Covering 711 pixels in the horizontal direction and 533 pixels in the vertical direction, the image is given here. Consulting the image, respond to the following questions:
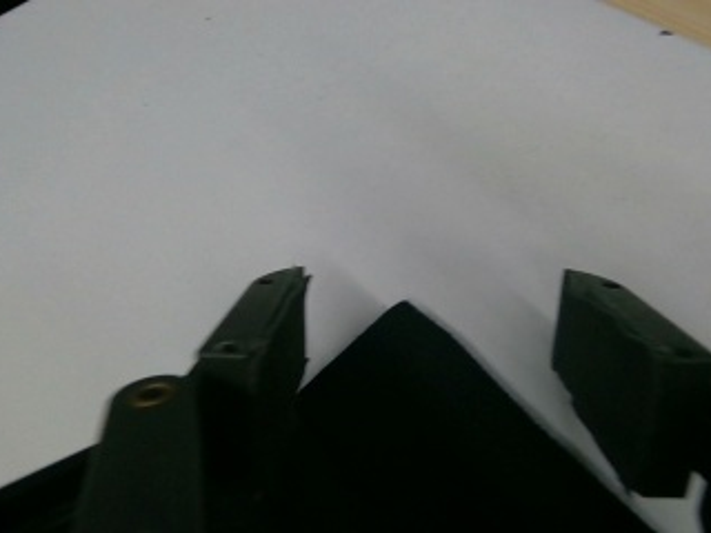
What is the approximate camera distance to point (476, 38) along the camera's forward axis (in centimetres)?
15.8

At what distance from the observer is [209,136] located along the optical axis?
0.155 metres

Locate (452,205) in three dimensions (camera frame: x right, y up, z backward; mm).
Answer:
(26, 16, -128)

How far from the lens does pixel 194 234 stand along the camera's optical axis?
0.137 meters

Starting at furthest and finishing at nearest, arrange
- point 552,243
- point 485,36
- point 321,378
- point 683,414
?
point 485,36, point 552,243, point 321,378, point 683,414

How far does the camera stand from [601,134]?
13.1cm

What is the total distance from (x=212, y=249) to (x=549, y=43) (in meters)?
0.123

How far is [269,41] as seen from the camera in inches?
6.82

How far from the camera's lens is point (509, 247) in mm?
119

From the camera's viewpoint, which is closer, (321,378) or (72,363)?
(321,378)

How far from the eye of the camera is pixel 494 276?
0.116 m

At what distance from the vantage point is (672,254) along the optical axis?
11.1cm

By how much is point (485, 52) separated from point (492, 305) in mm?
89

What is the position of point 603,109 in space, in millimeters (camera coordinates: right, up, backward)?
(72, 45, -135)

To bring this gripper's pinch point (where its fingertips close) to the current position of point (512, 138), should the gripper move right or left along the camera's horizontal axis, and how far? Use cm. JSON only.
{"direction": "right", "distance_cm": 2.9}

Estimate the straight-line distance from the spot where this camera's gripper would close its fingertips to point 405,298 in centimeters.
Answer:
0.6

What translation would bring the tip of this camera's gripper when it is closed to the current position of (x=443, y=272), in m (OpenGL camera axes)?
(0.006, 0.005, -0.007)

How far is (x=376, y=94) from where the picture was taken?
0.152m

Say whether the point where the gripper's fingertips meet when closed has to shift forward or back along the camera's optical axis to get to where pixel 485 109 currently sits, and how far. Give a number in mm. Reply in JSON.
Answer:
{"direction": "forward", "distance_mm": 30}

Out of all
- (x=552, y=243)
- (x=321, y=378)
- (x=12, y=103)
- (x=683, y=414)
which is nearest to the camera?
(x=683, y=414)

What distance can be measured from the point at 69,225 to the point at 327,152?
0.258 feet

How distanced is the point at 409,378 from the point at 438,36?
118mm

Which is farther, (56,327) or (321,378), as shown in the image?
(56,327)

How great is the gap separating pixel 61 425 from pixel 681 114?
0.589 ft

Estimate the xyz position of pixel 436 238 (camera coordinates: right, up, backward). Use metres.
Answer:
(0.021, 0.007, -0.124)

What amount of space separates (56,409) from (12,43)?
0.525 ft
